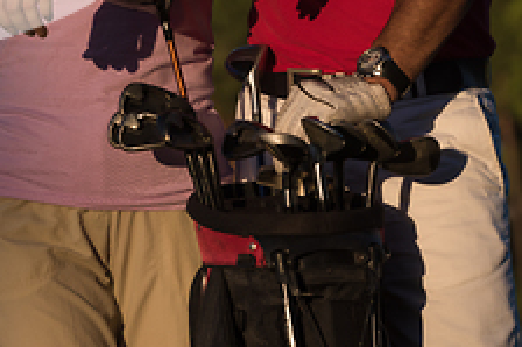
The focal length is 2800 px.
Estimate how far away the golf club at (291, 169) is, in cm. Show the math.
Edges: (269, 129), (294, 210)
True size ≈ 17.1 cm
Size in the image = sqrt((294 - 269)^2 + (210 - 129)^2) = 85 px
Depth = focal length * true size / size in the image = 2800 * 17.1 / 85 = 563.3 cm
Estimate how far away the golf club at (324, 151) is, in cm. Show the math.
Edges: (318, 119), (336, 208)
True size ≈ 17.9 cm
Size in the image = sqrt((336 - 318)^2 + (208 - 119)^2) = 91 px
Depth = focal length * true size / size in the image = 2800 * 17.9 / 91 = 550.8 cm
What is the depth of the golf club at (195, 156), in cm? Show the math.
Edges: (165, 112), (221, 207)
True size ≈ 23.9 cm
Size in the image = sqrt((221 - 165)^2 + (207 - 112)^2) = 110 px
Depth = focal length * true size / size in the image = 2800 * 23.9 / 110 = 608.4 cm
